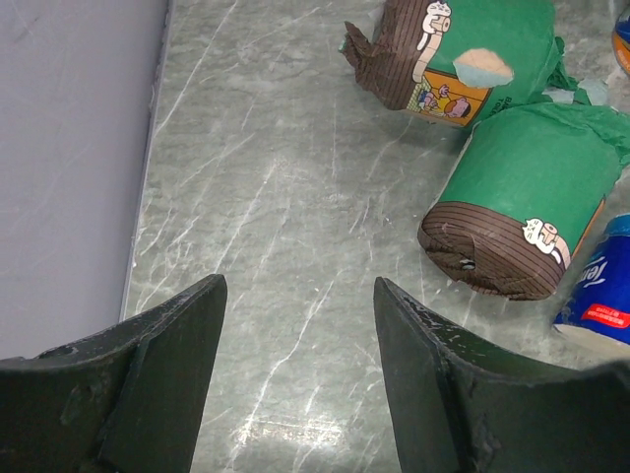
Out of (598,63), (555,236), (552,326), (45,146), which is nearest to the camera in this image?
(555,236)

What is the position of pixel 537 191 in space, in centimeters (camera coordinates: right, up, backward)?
(15.8, 3.3, -26.9)

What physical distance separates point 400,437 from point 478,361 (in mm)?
53

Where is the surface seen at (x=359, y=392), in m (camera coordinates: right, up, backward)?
(0.043, -0.142, -0.355)

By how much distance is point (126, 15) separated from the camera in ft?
1.188

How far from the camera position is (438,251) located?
327 mm

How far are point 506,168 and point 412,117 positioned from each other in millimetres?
134

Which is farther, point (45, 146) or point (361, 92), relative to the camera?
point (361, 92)

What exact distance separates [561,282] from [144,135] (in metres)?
0.440

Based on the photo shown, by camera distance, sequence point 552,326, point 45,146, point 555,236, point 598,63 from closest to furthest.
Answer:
point 555,236
point 45,146
point 552,326
point 598,63

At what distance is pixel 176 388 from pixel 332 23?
0.409 m

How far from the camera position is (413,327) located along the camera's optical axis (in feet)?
0.341

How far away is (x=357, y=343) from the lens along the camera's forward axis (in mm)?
361

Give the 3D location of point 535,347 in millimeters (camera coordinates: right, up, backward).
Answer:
(206, -100, -354)

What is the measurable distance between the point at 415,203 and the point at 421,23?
156mm

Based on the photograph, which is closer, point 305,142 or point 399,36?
point 399,36

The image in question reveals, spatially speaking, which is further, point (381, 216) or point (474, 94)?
point (381, 216)

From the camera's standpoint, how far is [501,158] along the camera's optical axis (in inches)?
11.26

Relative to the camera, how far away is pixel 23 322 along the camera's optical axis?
0.287m

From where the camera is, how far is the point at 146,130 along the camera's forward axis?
40.4cm

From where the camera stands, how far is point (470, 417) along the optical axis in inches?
2.57

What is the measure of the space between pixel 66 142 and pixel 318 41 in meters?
0.259

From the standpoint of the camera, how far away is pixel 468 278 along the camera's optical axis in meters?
0.327
